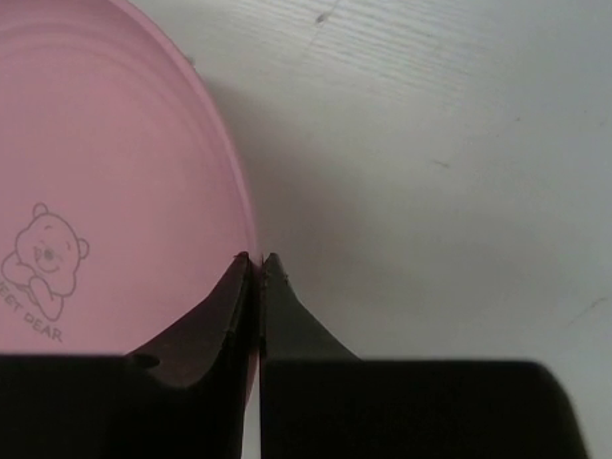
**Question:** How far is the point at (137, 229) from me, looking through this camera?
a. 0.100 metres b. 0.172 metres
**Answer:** b

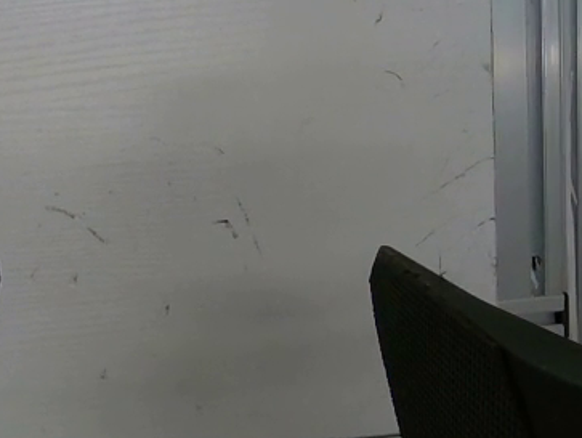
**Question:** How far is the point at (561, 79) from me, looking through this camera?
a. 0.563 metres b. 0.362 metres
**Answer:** b

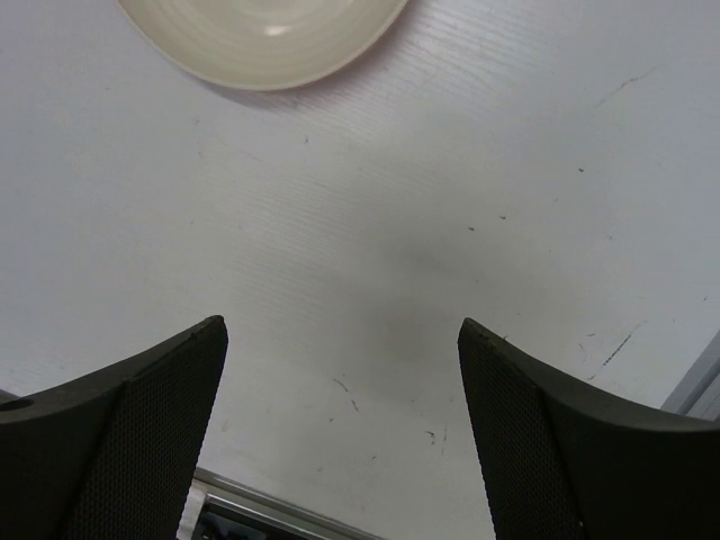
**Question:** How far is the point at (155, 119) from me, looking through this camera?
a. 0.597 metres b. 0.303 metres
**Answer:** b

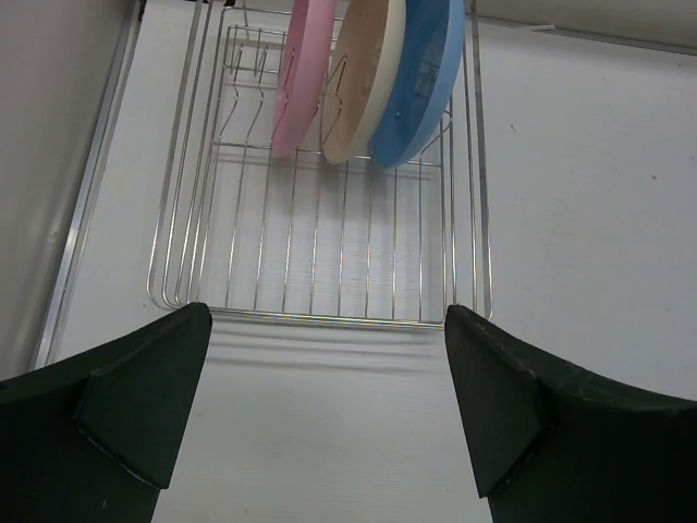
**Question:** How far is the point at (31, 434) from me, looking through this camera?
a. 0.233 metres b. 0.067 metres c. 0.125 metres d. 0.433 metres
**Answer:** b

